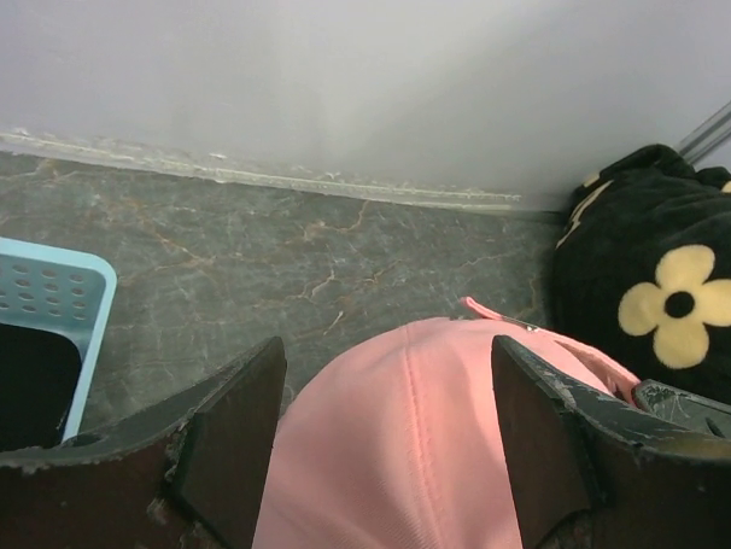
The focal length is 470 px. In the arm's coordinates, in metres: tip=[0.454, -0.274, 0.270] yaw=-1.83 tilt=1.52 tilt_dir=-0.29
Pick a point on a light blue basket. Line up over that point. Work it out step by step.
Light blue basket: pixel (57, 290)
Going straight down, the gripper lands at: (233, 504)
Offset right in the picture ≈ -0.143 m
Offset up in the picture ≈ 0.105 m
Picture right, in the arm's axes = (cos(yaw), sin(yaw)) = (cos(-1.83), sin(-1.83)) = (-0.256, -0.967)
Picture up, in the arm's axes = (-sin(yaw), cos(yaw)) = (0.967, -0.256)
Move = offset right · picture right + offset up · picture up = -0.143 · (-0.256, -0.967) + 0.105 · (0.967, -0.256) = (0.138, 0.111) m
Target = tip + move = (0.454, -0.274) + (0.138, 0.111) = (0.592, -0.163) m
Length of the move = √(0.138² + 0.111²) = 0.177 m
Lined up before moving (within 0.02 m)? 0.177 ≥ 0.02, so no
